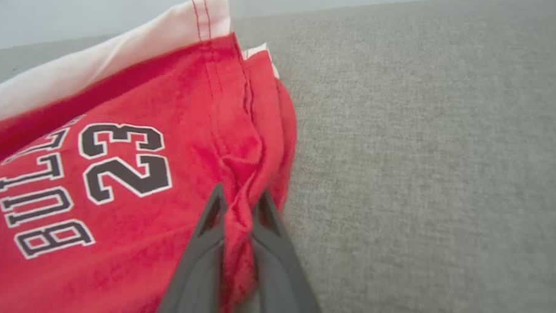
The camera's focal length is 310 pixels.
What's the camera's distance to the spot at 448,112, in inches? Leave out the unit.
5

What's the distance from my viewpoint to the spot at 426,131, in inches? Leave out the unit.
4

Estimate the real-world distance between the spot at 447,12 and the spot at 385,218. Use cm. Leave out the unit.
14

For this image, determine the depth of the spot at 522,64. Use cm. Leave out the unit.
14

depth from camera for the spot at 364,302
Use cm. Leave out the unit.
8

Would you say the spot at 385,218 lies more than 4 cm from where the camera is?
yep

